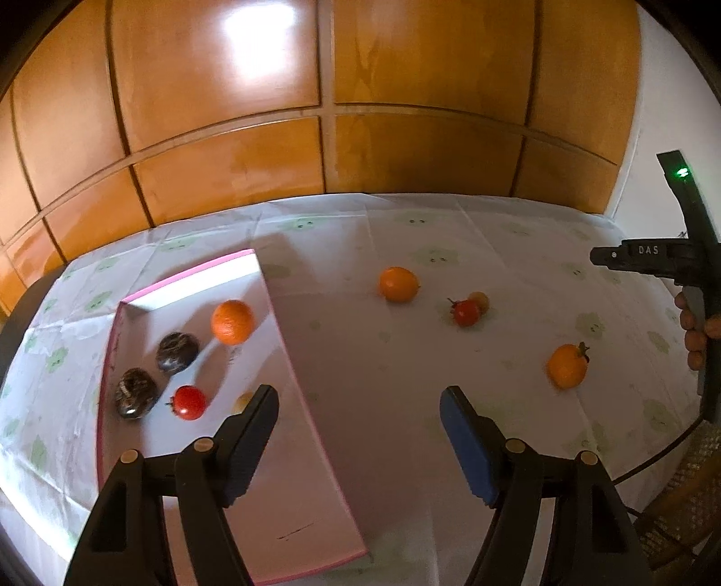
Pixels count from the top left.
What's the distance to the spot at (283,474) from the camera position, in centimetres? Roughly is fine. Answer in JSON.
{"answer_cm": 16}

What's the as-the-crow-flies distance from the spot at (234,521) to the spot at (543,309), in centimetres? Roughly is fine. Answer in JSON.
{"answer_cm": 36}

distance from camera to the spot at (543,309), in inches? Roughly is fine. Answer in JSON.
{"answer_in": 11}

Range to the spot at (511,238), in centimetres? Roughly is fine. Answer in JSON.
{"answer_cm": 37}

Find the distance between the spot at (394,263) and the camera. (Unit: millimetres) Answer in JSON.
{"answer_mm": 317}

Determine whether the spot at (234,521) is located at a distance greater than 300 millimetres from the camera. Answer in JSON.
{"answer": false}

